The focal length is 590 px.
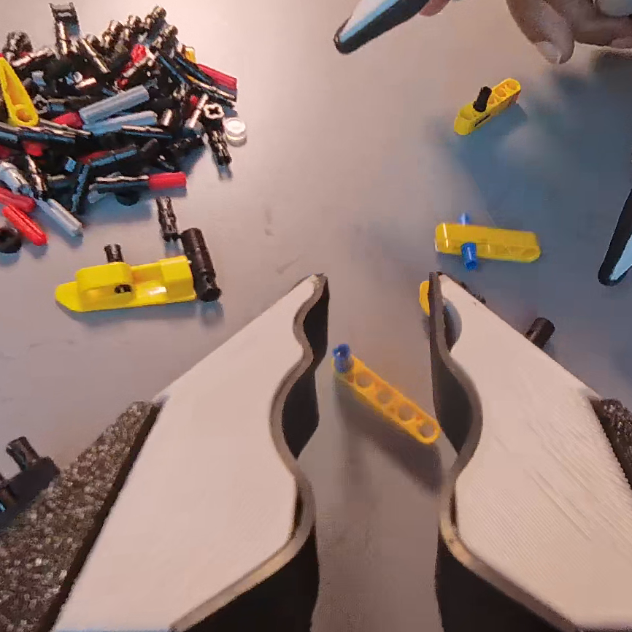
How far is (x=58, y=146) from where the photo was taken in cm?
20.8

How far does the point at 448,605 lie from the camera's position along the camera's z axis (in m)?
0.077

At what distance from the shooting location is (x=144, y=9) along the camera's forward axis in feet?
0.840

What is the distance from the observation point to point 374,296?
203mm

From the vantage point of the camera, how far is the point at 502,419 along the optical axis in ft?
0.289

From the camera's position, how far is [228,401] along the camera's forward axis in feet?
0.321
